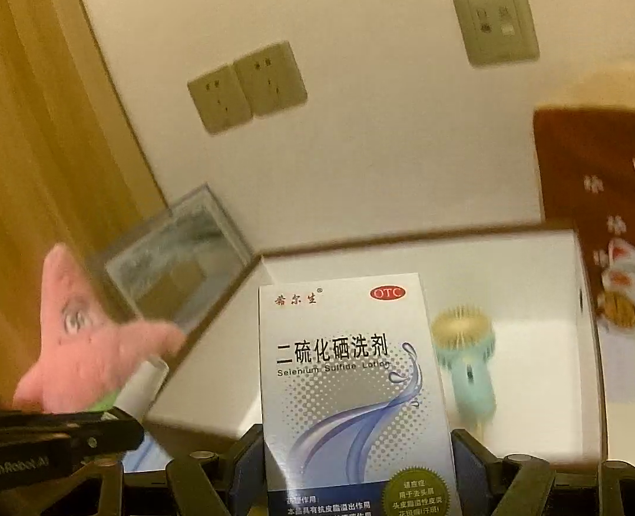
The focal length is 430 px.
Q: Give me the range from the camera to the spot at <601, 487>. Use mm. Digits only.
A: 62
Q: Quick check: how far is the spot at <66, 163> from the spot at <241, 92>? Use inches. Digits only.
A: 10.5
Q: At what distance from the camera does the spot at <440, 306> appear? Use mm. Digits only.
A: 446
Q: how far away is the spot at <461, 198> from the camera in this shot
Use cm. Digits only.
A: 56.0
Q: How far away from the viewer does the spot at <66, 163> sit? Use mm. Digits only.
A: 550
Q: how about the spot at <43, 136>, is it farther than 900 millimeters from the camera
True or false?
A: False
